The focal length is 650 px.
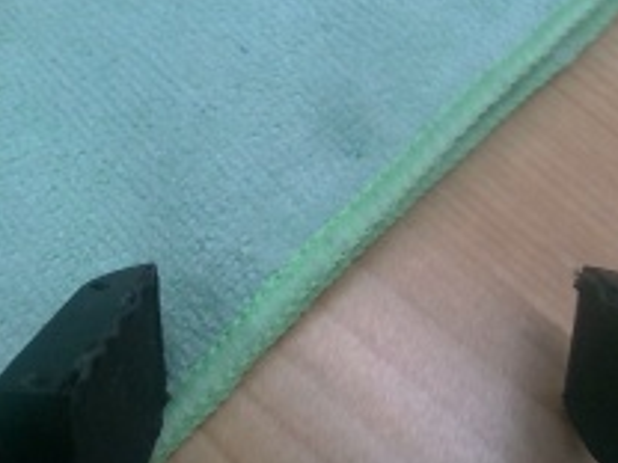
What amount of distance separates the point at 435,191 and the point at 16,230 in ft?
0.238

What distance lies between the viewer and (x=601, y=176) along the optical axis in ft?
0.401

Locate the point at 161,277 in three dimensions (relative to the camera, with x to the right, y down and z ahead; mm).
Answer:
(-22, 7, 97)

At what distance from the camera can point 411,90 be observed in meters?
0.126

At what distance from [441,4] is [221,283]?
0.076m

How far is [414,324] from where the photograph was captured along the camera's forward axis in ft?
0.360

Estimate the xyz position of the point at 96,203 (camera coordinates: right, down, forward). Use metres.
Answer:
(-0.034, -0.004, 0.103)

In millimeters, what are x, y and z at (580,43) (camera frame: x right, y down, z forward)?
(56, -39, 135)

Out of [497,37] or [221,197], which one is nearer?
[221,197]

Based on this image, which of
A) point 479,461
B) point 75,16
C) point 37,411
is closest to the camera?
point 37,411

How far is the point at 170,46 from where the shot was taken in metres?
0.119

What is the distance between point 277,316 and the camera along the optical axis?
4.00 inches

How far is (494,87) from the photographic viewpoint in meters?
0.125

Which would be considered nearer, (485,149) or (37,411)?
(37,411)

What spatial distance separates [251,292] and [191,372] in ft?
0.048

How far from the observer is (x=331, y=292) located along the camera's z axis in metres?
0.113

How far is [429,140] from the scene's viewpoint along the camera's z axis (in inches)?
4.79

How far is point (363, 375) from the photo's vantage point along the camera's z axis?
10.6 cm

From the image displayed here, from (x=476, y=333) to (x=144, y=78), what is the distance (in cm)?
7.3

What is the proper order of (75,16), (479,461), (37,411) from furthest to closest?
(75,16)
(479,461)
(37,411)

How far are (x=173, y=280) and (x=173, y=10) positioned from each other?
0.183 ft

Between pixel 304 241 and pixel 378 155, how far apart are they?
0.073 ft

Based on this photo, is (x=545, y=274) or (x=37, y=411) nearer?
(x=37, y=411)
